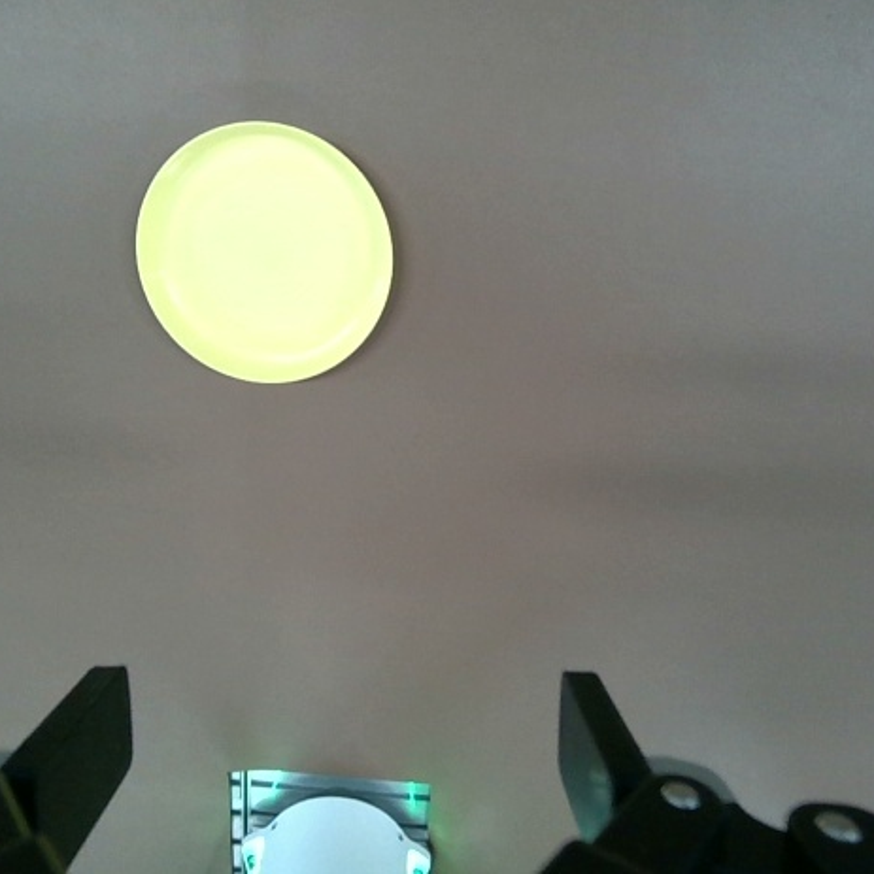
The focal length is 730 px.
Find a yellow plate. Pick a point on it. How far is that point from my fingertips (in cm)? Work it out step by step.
Where the fingertips would meet: pixel (353, 689), depth: about 16.4 cm
Yellow plate: pixel (265, 253), depth: about 54.1 cm
Ahead = object depth - fingertip depth = 54.1 - 16.4 = 37.7 cm
Right of the fingertips: about -9.0 cm
Down from the fingertips: about -18.6 cm
Straight-line distance = sqrt(ahead^2 + right^2 + down^2) = sqrt(37.7^2 + (-9.0)^2 + (-18.6)^2) = 43.0 cm
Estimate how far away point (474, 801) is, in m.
0.715
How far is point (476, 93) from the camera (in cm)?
50.3
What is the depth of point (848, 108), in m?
0.498
